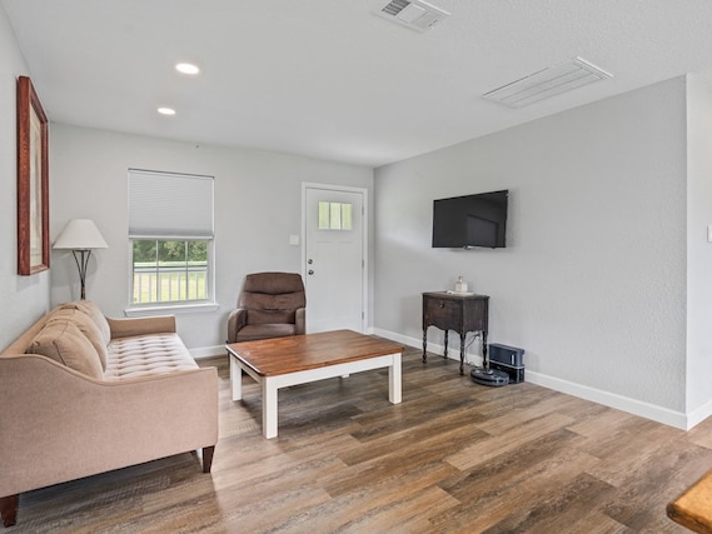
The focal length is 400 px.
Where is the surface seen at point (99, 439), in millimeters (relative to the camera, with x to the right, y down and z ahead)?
(-1181, 794, 1797)

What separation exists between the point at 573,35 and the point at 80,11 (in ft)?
8.59

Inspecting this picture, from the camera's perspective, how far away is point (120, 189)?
3.93m

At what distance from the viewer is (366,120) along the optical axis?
143 inches

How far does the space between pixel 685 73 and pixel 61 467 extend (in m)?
4.20

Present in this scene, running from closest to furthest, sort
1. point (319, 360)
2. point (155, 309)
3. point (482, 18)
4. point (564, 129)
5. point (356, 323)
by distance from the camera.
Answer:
point (482, 18) < point (319, 360) < point (564, 129) < point (155, 309) < point (356, 323)

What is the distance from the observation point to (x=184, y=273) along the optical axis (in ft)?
14.4

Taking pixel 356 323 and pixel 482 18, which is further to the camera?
pixel 356 323

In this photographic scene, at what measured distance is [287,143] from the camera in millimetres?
4373

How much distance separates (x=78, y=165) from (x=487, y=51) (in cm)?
371

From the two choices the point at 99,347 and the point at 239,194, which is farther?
the point at 239,194

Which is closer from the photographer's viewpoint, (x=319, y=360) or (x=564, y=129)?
(x=319, y=360)

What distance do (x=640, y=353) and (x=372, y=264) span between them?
133 inches

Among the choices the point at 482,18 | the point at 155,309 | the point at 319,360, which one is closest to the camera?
the point at 482,18

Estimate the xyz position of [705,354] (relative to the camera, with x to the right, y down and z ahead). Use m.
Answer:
(2.50, 0.63, 2.90)

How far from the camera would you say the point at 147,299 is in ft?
13.7

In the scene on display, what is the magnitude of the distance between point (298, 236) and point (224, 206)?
0.98 metres

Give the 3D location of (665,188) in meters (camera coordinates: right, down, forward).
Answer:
(2.13, -0.54, 2.79)

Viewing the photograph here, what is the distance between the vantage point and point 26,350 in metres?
1.80

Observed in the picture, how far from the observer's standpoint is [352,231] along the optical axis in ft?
18.1

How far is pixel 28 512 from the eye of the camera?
177cm

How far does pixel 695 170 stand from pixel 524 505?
2483 millimetres

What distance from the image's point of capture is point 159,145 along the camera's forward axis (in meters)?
4.11
